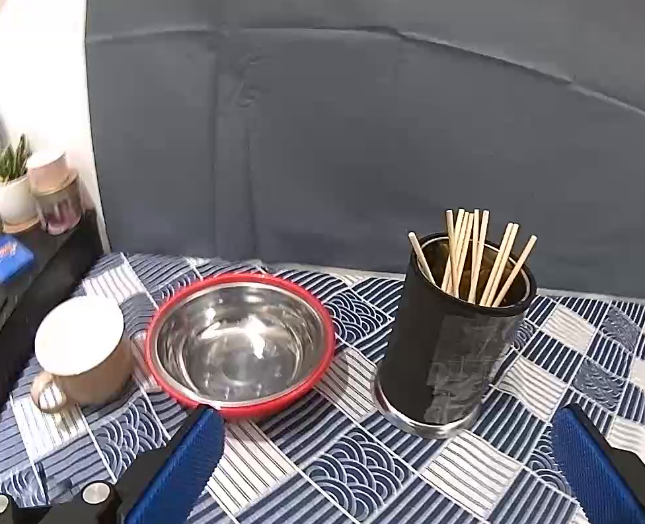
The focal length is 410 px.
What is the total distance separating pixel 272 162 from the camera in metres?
0.474

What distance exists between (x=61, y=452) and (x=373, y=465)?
299 mm

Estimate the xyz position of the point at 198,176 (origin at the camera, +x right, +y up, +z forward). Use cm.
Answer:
(-15.7, 10.8, 48.9)

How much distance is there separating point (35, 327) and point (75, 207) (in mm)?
173

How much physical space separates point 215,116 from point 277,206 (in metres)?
0.137

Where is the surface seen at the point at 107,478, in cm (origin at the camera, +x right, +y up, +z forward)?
(-19.9, -18.2, 28.7)

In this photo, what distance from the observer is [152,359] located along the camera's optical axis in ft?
1.109

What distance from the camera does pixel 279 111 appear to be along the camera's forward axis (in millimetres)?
437

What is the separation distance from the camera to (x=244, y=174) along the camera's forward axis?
48.5 cm

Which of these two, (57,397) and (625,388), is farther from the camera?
(625,388)

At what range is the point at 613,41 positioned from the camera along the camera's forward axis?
34.0cm

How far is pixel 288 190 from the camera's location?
49.4 centimetres

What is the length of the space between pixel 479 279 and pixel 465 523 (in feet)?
0.723

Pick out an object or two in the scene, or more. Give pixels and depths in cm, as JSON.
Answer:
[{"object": "chopsticks", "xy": [477, 257], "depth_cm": 34.3}, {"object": "cup", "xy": [84, 353], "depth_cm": 32.2}, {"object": "grey backdrop", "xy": [421, 128], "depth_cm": 43.5}, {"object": "black holder", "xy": [457, 346], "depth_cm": 28.9}, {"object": "red-rimmed steel bowl", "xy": [242, 343], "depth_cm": 41.1}]

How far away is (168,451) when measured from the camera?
8.6 cm

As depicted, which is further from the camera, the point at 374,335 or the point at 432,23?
the point at 374,335

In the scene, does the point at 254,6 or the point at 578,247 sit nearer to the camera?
the point at 254,6

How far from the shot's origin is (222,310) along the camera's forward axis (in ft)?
1.384
